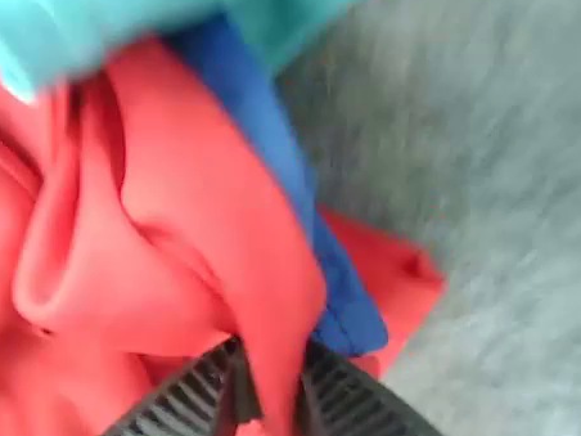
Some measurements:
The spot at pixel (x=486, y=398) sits 187 mm from the camera.
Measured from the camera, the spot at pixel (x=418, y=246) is 186 mm away.
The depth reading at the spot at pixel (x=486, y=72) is 175 mm.
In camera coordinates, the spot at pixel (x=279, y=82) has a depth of 188 mm.
